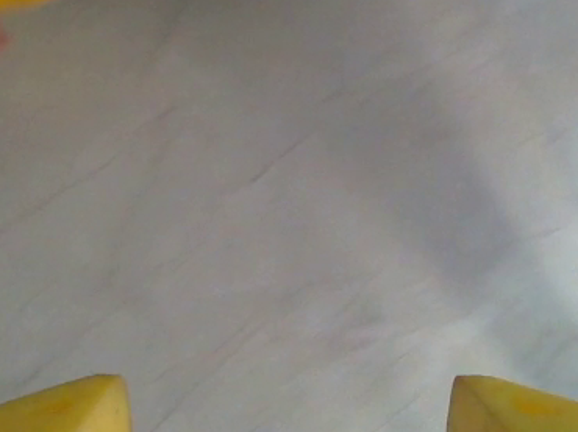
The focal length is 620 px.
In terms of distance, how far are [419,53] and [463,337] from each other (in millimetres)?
180

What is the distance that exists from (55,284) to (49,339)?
0.02 metres

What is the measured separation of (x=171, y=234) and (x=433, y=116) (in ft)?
0.66

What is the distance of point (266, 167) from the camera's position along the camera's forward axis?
0.31 metres

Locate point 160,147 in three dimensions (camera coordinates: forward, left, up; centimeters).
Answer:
(27.4, 5.8, 3.1)

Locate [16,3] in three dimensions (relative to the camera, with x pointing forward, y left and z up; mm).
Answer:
(170, 78, 60)

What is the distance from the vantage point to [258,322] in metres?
0.29

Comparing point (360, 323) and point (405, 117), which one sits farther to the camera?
point (405, 117)

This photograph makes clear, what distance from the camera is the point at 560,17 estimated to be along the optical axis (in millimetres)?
513

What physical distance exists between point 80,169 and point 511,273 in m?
0.28

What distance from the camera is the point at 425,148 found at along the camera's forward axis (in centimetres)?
38.0

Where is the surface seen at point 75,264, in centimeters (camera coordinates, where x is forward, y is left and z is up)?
(24.4, 8.5, -1.9)

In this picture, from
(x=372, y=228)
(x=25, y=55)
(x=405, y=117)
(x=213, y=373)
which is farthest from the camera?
(x=405, y=117)

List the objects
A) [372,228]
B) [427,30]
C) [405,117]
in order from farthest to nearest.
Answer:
[427,30]
[405,117]
[372,228]

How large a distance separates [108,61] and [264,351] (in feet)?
0.49

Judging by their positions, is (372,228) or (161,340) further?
(372,228)

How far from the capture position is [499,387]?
0.282 ft

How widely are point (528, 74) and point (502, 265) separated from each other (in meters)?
0.16

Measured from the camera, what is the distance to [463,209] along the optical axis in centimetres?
39.0

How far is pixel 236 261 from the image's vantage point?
287 millimetres

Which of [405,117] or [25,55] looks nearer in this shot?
[25,55]

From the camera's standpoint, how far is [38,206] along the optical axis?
23.9 centimetres

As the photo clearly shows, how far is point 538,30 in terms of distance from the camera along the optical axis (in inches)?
19.21
